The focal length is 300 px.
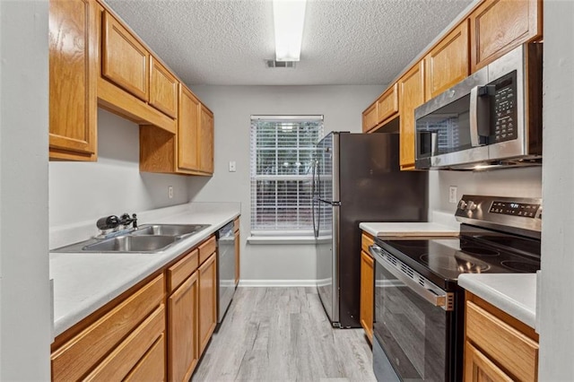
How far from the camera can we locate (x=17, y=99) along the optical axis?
0.38 m

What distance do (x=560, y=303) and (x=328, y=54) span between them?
2.59 metres

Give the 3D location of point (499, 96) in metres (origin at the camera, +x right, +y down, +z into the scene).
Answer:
(0.83, -0.37, 1.17)

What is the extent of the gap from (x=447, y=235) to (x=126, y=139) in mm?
2344

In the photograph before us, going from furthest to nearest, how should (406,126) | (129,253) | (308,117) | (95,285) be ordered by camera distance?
1. (308,117)
2. (406,126)
3. (129,253)
4. (95,285)

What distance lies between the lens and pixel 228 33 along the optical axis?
2.26 meters

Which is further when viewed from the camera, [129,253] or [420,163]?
[420,163]

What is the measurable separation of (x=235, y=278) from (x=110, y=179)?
5.23 ft

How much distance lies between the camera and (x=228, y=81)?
3270 millimetres

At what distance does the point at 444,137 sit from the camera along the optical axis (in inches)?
61.7

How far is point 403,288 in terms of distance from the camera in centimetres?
138

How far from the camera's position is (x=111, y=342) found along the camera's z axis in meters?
0.91

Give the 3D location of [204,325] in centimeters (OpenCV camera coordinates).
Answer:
(-54, 87, 191)

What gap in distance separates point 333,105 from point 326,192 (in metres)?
1.34

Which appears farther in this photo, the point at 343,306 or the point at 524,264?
the point at 343,306

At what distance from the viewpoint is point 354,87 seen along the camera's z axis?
341 centimetres

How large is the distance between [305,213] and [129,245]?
2055mm

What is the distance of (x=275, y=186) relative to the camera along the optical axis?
3531 mm

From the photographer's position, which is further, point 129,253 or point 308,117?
point 308,117

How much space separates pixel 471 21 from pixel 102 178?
2284 mm

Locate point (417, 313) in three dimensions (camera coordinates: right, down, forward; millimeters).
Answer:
(550, 516, 1248)

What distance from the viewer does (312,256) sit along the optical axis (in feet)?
11.3

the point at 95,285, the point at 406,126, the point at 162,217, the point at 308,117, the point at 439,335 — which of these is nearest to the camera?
the point at 95,285
